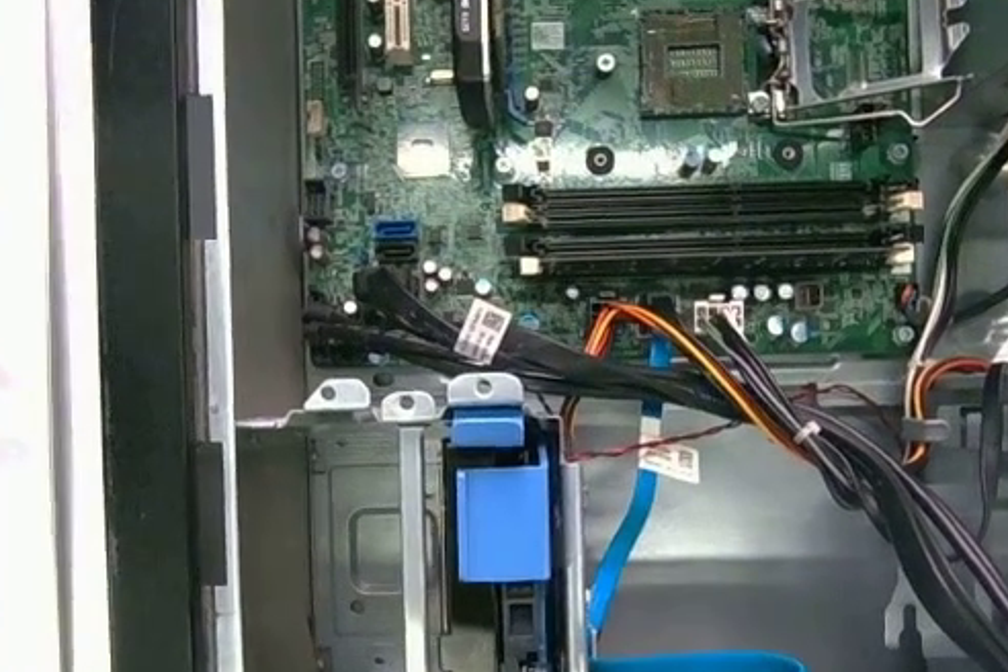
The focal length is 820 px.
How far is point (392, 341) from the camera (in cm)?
27.9
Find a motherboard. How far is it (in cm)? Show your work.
Position in the image: (548, 128)
Opposite edges: (304, 134), (912, 134)
Apparent size = 912 - 304 = 608 px
Actual size: about 24.7 cm
Depth = focal length * actual size / apparent size = 820 * 24.7 / 608 = 33.3 cm
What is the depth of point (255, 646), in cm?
25.5
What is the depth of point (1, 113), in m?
0.358
